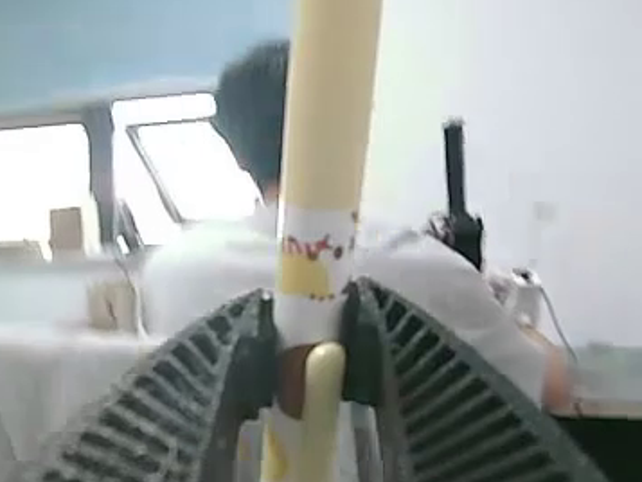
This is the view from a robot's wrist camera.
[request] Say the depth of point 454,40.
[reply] 1867 mm
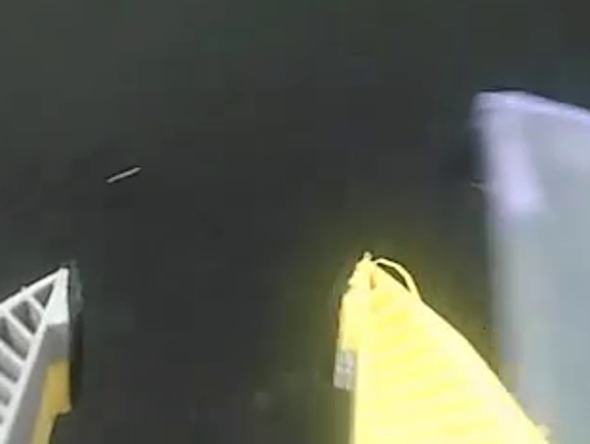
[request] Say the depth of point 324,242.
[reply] 359 mm
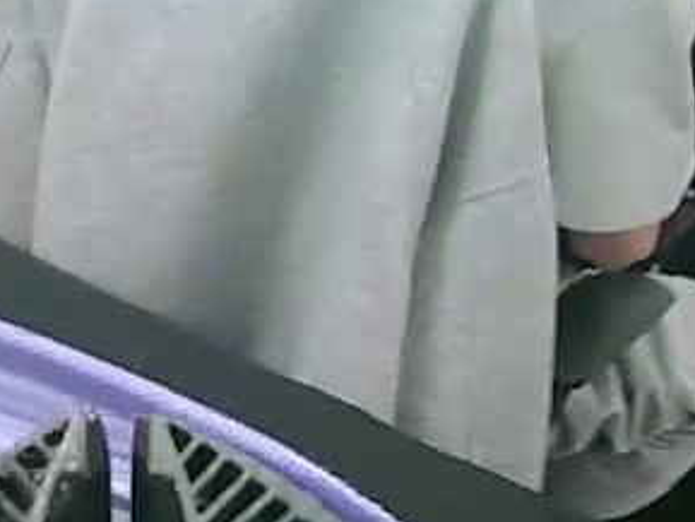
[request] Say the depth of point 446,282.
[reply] 640 mm
